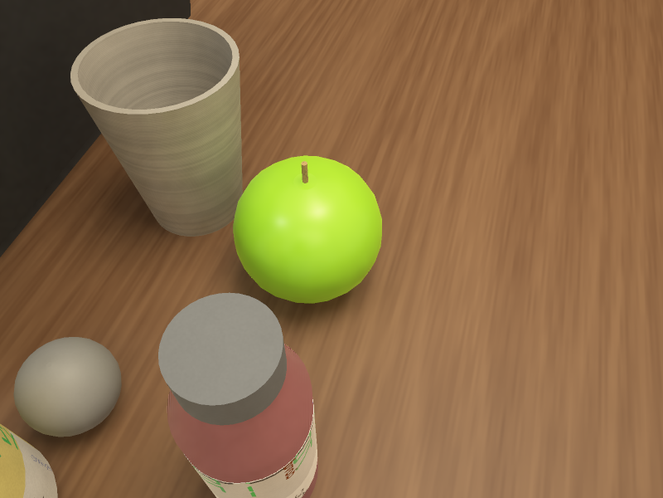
From where the camera stands, is the bottle at <239, 399> or the cup at <175, 139> closer?
bottle
The surface at <303, 228> is how far from the camera, in m? Digits only.
0.212
how much further back is the surface at <134, 69> compared to the surface at <26, 404>
In m, please. Digits only.
0.063
Can you tell how far the surface at <376, 398> is from the camera, in m? Digits only.
0.229
In the actual world, the cup at <175, 139> is how far from the bottle at <239, 399>, in m? Digits only.
0.138
Say which is nearer to the lens: the ball at <67, 387> or the surface at <179, 302>.
ball at <67, 387>
Say the depth of the surface at <630, 430>. In m, please. Digits only.
0.220
So how far away from us is the surface at <346, 266> in this picture, in m? Digits only.
0.221
